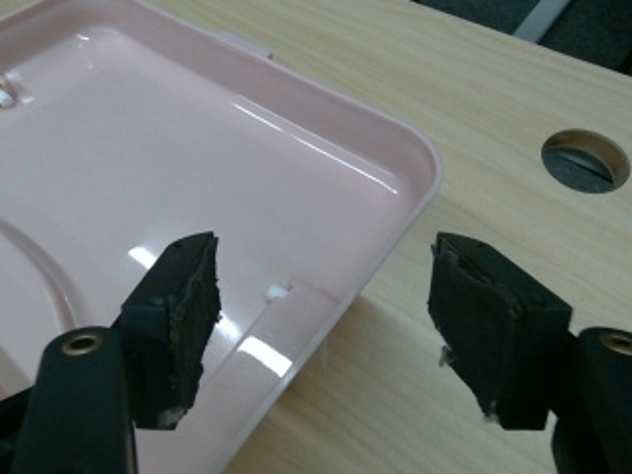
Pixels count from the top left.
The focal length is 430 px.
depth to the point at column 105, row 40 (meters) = 0.222
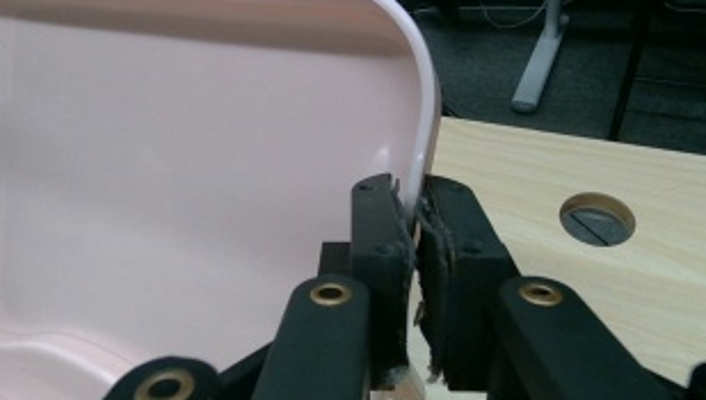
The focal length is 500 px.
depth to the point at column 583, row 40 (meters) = 1.594
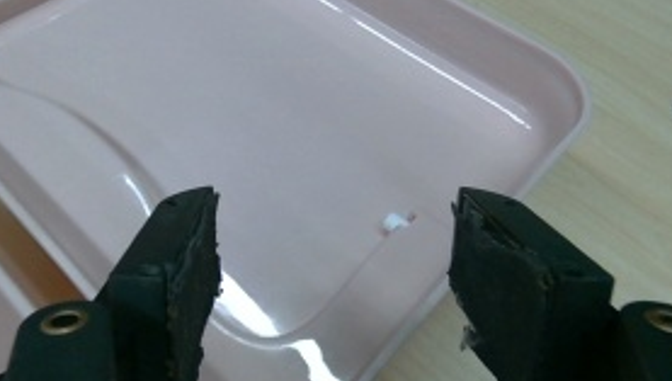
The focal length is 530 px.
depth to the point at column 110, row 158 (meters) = 0.163
